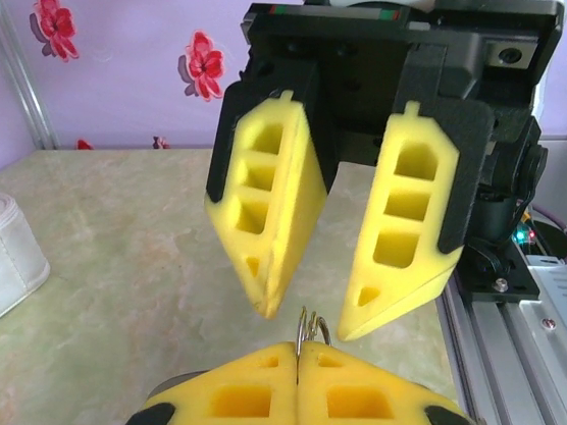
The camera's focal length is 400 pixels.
Question: What's the z-distance of the point at column 206, row 245 from the camera? Round it.
Answer: Roughly 48 cm.

Question: Which is nearer to us in this shot, the point at column 84, row 328 or the point at column 273, row 87?
Answer: The point at column 273, row 87, I think.

Question: please estimate depth for the point at column 471, row 116
Round it.
Answer: The depth is 10 cm.

Question: Depth estimate for the point at column 553, row 180, please. Round it.
Answer: It's about 55 cm away.

